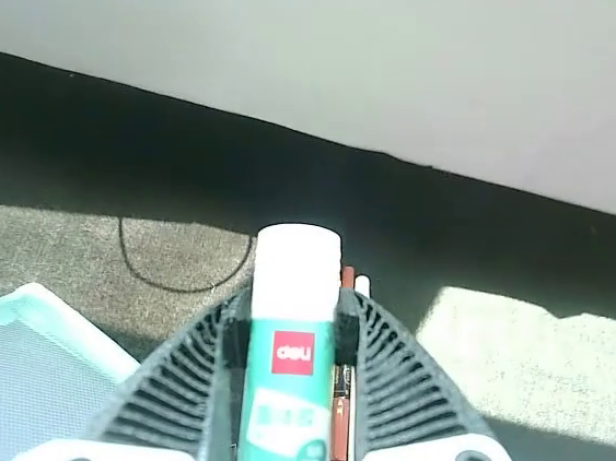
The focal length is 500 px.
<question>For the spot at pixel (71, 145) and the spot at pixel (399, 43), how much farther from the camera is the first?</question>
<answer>5.7 centimeters.</answer>
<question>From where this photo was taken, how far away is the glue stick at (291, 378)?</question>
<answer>11.1 centimeters.</answer>
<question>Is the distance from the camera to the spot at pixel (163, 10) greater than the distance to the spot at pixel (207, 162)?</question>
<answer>No.</answer>
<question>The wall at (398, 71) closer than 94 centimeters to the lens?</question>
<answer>Yes.</answer>
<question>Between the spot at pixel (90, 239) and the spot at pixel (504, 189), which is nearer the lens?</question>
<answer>The spot at pixel (90, 239).</answer>
